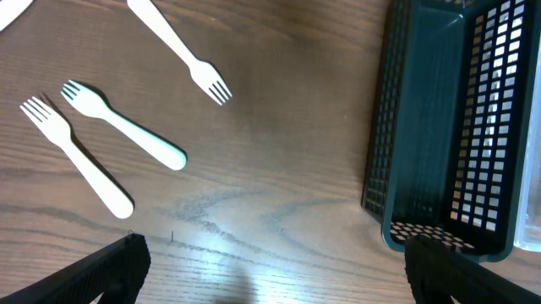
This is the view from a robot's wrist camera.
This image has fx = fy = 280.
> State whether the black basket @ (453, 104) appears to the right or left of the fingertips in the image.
right
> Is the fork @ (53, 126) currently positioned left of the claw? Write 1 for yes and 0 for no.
1
